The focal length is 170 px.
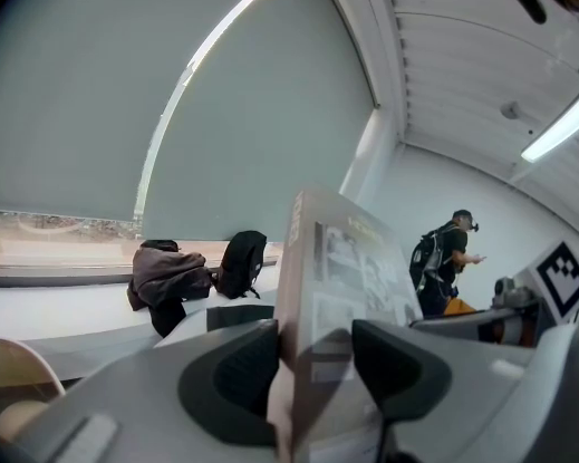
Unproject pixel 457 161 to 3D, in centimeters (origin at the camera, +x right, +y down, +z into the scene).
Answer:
(271.6, -122.5, 184.4)

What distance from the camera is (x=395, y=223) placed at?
2.422 meters

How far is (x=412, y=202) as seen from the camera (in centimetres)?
228.3

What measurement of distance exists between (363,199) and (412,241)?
117.5cm

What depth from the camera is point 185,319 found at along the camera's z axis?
655 mm

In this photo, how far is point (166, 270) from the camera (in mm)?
706

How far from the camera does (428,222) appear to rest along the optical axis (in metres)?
2.112

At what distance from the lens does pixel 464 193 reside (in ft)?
5.860

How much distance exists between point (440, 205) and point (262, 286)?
2.813 metres

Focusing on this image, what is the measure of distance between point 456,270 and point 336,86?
1987 mm

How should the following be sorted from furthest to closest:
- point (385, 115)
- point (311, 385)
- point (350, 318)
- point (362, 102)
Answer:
point (385, 115), point (362, 102), point (350, 318), point (311, 385)

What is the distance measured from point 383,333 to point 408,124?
331.4cm

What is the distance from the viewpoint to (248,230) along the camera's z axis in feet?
3.669

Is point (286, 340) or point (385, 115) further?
point (385, 115)

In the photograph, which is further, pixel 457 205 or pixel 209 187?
pixel 457 205

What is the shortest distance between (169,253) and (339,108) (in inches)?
64.93

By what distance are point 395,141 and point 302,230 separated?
3.122 meters

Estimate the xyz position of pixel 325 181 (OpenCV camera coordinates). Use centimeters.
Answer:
(34.0, -49.5, 157.9)

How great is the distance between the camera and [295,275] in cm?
10.6

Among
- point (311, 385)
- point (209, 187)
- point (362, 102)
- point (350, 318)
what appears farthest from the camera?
point (362, 102)

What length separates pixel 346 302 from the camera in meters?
0.104

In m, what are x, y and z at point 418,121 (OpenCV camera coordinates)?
(1.928, -1.767, 1.876)

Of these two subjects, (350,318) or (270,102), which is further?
(270,102)
